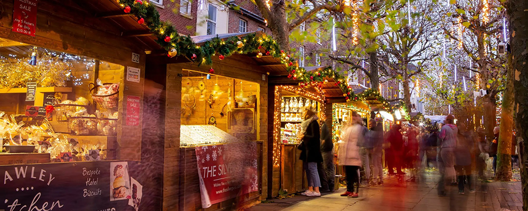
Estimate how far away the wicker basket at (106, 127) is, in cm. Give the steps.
Edge pixels: (96, 126), (116, 126)
Actual size ≈ 27.1 cm
Apparent size = 116 - 96 = 20 px
Focal length ≈ 410 px
Distance = focal length * actual size / apparent size = 410 * 27.1 / 20 = 555.5 cm
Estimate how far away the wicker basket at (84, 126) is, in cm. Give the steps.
Edge pixels: (67, 126), (97, 126)
Actual size ≈ 38.8 cm
Apparent size = 97 - 67 = 30 px
Distance = focal length * actual size / apparent size = 410 * 38.8 / 30 = 530.3 cm
